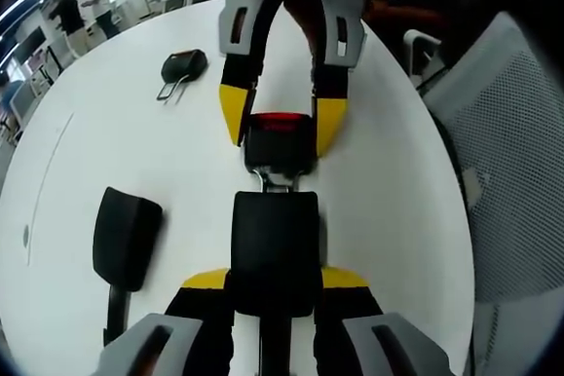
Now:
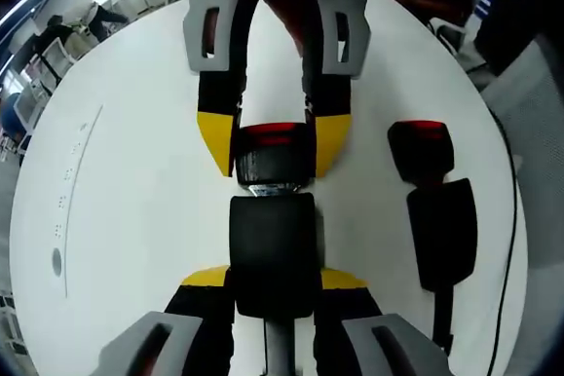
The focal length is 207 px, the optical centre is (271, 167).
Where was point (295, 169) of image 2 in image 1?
moved
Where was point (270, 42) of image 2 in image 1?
hidden
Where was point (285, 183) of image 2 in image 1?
moved
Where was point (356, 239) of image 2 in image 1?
[189, 229]
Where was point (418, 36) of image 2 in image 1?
hidden
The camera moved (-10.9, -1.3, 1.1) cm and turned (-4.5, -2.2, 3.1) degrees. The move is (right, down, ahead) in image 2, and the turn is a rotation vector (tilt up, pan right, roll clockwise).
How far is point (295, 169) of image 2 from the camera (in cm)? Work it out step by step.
In image 1: it moved, so can't triangulate
Depth ≈ 12.4 cm
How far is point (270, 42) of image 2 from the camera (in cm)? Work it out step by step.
In image 1: hidden, so can't triangulate
Depth ≈ 22.0 cm
